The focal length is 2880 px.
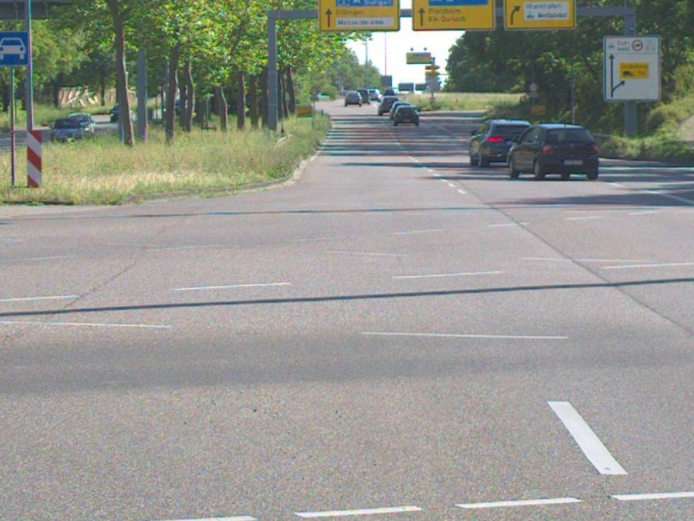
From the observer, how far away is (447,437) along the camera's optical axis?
14.0 m

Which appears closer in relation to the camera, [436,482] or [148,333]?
[436,482]

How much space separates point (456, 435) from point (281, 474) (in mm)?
1768

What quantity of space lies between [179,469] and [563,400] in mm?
3670

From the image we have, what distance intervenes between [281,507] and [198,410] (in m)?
3.57

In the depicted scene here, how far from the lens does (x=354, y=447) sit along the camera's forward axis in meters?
13.6

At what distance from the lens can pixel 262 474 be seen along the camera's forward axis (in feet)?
41.3

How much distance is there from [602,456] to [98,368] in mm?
5170

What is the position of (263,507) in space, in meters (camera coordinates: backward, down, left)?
(-11.70, 1.00, 0.34)

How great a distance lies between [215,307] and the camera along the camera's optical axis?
75.7 ft

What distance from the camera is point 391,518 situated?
450 inches

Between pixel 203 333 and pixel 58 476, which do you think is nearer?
pixel 58 476

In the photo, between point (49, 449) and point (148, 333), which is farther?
point (148, 333)

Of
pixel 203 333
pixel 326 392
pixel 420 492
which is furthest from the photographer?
pixel 203 333

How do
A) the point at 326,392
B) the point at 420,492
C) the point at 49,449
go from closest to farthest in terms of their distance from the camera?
the point at 420,492, the point at 49,449, the point at 326,392

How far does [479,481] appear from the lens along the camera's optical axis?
40.8 feet

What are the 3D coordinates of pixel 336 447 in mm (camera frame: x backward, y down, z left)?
(-13644, 876, 53)

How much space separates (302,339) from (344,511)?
8372 mm

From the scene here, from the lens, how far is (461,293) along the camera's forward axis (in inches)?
990

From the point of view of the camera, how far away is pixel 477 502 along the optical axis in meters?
12.0

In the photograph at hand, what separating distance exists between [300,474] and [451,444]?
1.41m

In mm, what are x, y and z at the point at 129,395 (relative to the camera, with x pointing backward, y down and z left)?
(-15917, 738, 1204)

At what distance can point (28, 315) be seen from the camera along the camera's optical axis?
72.7ft
